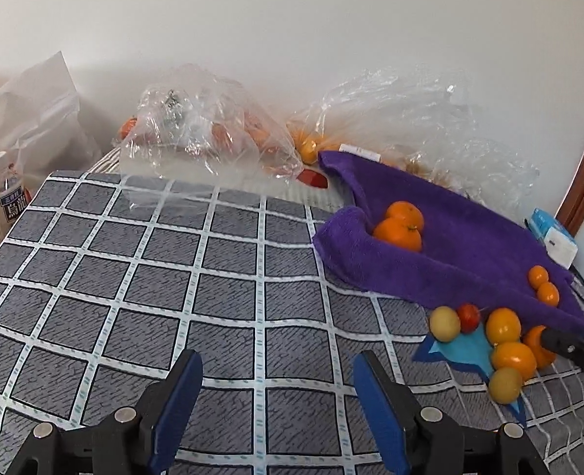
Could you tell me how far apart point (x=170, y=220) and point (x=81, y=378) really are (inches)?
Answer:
5.5 in.
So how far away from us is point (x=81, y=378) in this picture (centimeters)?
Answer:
10.5 cm.
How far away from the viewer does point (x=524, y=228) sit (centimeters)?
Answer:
36.9 cm.
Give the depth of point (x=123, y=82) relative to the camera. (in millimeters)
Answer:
406 mm.
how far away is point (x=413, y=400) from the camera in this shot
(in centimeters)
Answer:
7.6 cm.
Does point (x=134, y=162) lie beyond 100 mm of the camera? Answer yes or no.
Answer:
Yes.
